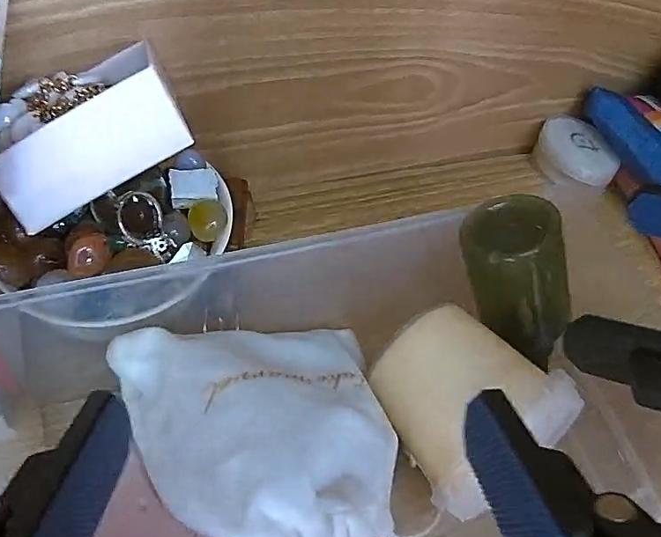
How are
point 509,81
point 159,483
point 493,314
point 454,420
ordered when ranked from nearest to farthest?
point 159,483, point 454,420, point 493,314, point 509,81

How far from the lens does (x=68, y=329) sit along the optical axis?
17.9cm

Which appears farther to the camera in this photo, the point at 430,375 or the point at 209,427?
the point at 430,375

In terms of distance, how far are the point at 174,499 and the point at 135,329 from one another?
0.067 m

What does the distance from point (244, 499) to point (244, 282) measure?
0.079 m

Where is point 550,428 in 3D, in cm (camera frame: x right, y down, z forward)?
(7.9, 5.7, 17.6)

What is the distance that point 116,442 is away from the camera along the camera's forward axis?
101mm

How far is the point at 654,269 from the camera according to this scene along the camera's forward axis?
1.077ft

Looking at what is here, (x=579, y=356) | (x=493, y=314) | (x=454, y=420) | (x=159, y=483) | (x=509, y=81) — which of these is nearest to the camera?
(x=579, y=356)

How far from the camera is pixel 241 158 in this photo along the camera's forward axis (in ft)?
0.948

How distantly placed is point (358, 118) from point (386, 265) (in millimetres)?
121

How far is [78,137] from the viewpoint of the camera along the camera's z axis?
0.166 metres

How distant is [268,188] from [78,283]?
0.534 ft

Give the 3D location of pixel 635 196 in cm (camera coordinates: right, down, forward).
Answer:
(10.4, -2.4, 16.4)

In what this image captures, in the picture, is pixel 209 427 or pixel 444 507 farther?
pixel 444 507

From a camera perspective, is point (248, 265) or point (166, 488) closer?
point (166, 488)

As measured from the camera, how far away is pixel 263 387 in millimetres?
168

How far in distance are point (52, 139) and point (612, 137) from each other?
1.161ft

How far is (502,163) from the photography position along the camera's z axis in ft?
1.218

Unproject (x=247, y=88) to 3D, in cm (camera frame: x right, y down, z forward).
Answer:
(-4.1, -9.0, 25.9)

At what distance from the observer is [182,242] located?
0.690ft

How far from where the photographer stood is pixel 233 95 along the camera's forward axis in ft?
0.847

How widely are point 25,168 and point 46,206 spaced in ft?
0.055
